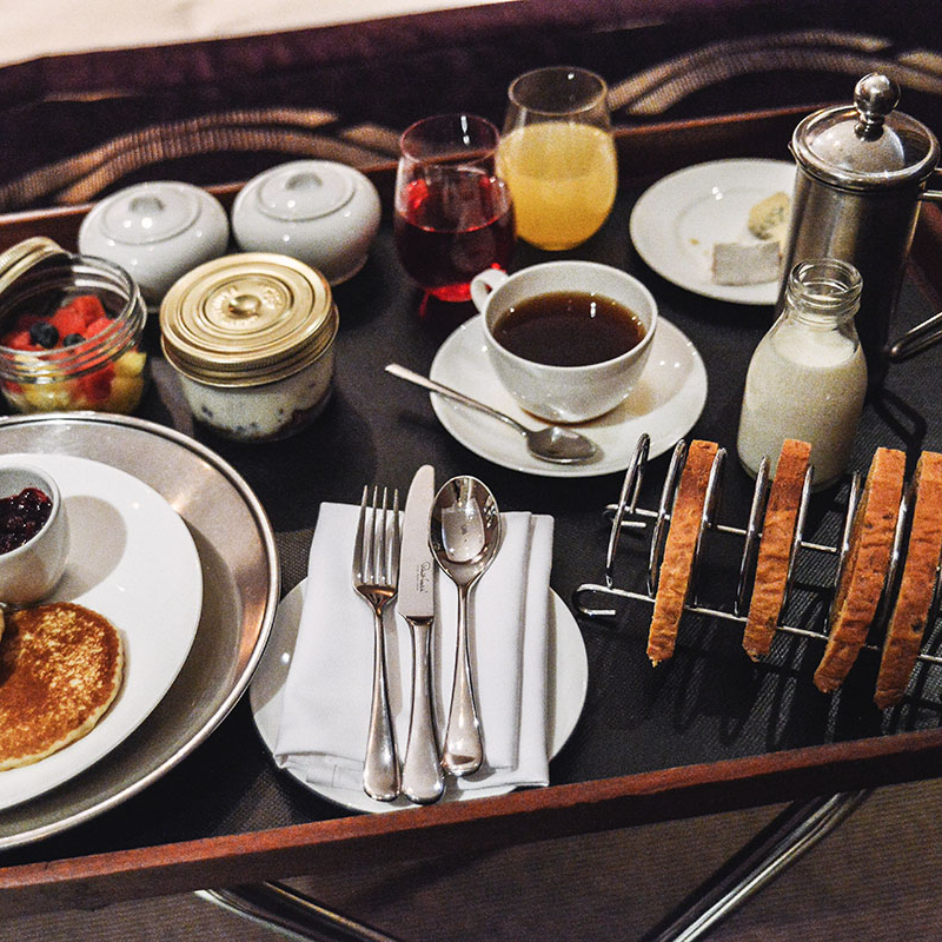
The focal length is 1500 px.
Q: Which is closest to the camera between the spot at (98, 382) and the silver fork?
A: silver fork
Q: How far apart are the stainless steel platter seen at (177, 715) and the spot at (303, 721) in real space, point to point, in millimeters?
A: 69
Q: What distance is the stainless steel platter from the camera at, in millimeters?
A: 776
